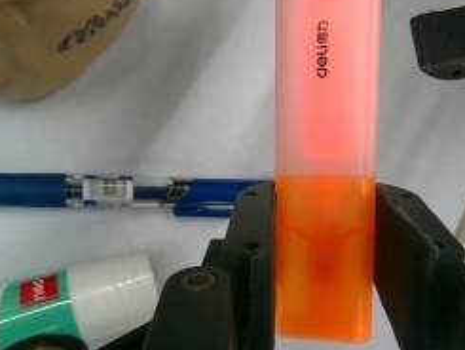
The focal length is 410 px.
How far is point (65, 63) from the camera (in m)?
0.13
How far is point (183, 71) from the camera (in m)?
0.17
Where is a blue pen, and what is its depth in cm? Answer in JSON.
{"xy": [196, 196], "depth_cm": 15.8}
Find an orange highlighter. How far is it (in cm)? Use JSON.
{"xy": [327, 16], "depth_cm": 8.3}
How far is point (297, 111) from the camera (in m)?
0.09
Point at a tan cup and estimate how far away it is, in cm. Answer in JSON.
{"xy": [12, 38], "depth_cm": 10.3}
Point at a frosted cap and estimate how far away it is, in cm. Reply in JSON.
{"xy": [112, 284], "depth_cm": 13.2}
